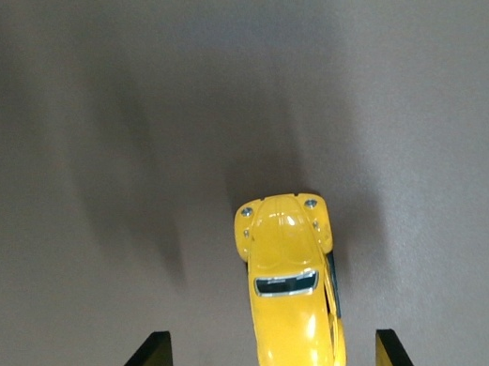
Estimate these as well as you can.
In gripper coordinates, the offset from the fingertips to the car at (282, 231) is 4 millimeters right, 49 millimeters up and 3 millimeters back.
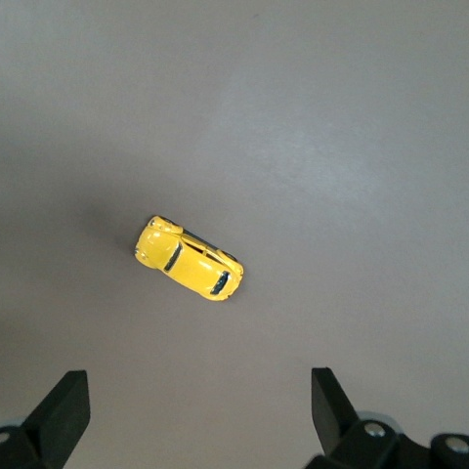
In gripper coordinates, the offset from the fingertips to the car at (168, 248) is 38 millimeters left, 29 millimeters up and 173 millimeters forward.
